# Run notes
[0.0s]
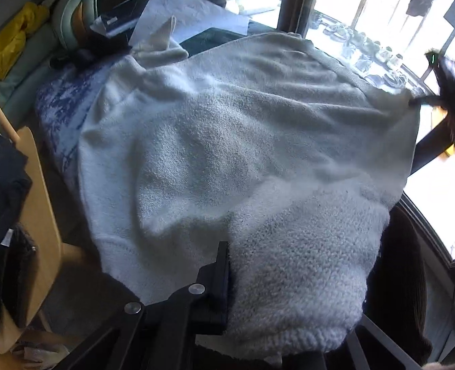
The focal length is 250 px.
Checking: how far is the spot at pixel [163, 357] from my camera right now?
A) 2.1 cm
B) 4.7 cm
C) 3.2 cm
B) 4.7 cm
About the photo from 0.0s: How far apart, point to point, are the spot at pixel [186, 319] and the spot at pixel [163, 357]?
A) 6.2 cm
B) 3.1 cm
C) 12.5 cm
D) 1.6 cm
D) 1.6 cm
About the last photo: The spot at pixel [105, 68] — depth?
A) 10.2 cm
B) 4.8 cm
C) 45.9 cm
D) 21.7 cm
C) 45.9 cm
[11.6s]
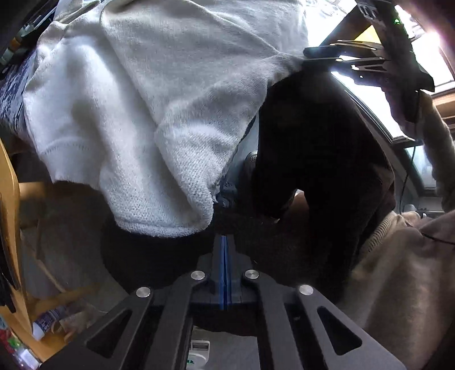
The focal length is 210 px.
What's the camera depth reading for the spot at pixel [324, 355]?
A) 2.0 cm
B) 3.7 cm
B) 3.7 cm
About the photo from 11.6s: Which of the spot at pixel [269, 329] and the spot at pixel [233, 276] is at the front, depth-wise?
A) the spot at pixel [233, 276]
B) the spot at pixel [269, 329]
B) the spot at pixel [269, 329]
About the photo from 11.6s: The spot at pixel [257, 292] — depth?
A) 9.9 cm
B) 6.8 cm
B) 6.8 cm
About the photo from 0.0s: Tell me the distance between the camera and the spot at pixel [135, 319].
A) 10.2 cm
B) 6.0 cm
B) 6.0 cm
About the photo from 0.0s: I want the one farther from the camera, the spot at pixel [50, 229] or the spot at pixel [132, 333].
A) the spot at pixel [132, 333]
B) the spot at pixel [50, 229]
B) the spot at pixel [50, 229]
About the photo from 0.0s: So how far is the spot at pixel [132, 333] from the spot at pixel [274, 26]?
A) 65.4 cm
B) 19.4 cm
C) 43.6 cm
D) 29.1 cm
A) 65.4 cm
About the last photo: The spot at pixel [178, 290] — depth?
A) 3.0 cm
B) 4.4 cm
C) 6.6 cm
C) 6.6 cm
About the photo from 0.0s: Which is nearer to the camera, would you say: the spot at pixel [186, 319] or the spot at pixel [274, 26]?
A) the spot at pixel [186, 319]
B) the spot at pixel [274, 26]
A) the spot at pixel [186, 319]
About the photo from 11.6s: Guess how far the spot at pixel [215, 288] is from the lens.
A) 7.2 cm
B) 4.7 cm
A) 7.2 cm
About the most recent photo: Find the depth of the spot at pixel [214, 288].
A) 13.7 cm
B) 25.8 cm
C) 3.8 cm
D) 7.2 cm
D) 7.2 cm
